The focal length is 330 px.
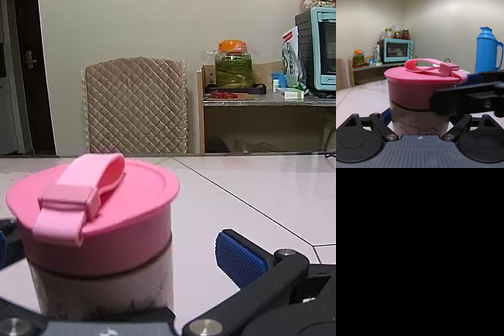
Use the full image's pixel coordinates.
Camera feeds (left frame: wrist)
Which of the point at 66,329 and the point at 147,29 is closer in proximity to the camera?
the point at 66,329

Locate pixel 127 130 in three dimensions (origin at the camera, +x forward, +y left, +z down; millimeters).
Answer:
(1296, 161, -150)

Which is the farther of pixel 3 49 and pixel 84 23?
pixel 3 49

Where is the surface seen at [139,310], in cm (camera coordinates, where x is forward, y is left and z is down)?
(15.8, 1.2, 7.4)

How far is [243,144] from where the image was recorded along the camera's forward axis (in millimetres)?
1341

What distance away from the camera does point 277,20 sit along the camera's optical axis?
1209 mm

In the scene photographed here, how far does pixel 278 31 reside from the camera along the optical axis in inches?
48.12

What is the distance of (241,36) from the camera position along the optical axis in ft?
4.115

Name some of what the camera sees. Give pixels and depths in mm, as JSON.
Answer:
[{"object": "pink cap", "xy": [96, 210], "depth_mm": 137}, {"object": "chair", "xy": [134, 104], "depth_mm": 1276}]

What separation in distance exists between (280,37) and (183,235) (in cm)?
114.1

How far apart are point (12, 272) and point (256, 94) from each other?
104.8 centimetres

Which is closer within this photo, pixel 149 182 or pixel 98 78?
pixel 149 182

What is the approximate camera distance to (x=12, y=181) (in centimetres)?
56.6

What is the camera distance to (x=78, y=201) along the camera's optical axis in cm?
12.9

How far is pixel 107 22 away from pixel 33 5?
2.020 meters

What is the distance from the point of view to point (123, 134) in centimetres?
130.1

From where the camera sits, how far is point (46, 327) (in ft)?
0.178
